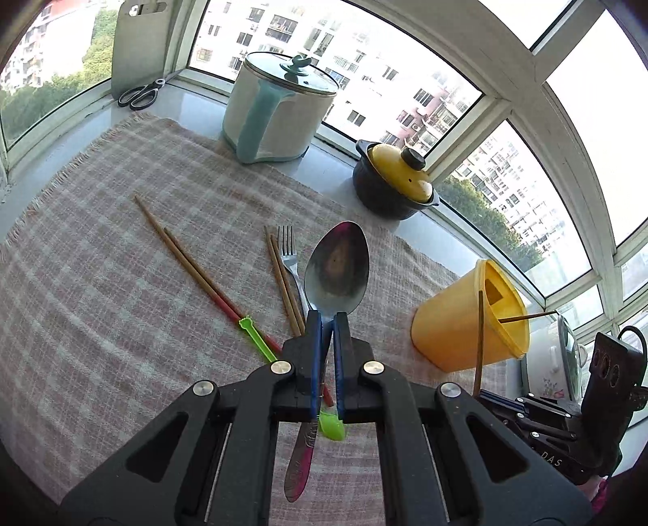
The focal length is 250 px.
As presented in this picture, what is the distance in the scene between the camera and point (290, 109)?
12.16 inches

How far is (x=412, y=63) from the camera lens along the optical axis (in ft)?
1.200

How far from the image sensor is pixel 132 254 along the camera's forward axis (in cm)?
21.9

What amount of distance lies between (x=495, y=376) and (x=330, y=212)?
484 millimetres

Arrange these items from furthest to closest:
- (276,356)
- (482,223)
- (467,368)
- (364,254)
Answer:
(482,223) → (467,368) → (276,356) → (364,254)

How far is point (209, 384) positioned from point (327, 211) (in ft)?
1.159

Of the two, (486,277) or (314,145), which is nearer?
(486,277)

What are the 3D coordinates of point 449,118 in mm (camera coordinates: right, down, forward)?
(270, -300, 436)

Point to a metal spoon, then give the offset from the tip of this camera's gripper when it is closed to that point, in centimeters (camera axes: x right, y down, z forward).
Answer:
[337, 268], offset (0.7, -2.9, -0.2)

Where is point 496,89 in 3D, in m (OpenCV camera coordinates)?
(0.327, -0.318, 0.310)

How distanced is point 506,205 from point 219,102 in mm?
774

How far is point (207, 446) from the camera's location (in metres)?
0.048

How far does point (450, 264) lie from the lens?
0.515 metres

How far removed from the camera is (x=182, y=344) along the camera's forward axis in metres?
0.207

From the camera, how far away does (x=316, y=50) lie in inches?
15.15

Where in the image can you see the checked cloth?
(101, 283)

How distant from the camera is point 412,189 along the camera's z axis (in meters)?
0.406

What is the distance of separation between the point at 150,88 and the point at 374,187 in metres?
0.530

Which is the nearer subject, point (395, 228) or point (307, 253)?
point (307, 253)
